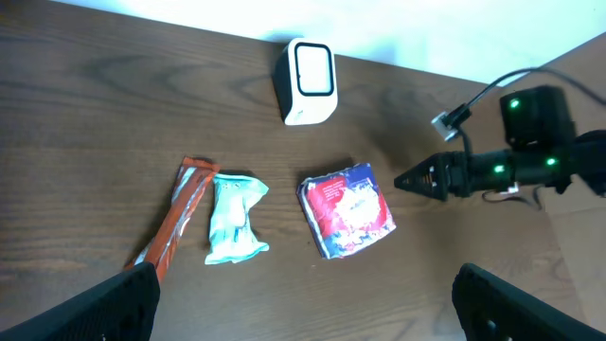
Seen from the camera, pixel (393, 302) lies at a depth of 53 cm.
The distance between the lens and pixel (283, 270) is 46 cm.
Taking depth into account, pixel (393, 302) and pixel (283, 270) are 22 cm apart.
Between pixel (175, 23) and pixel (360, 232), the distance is 44 cm.
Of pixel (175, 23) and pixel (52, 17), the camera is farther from pixel (175, 23).
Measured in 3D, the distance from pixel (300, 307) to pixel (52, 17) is 52 cm.
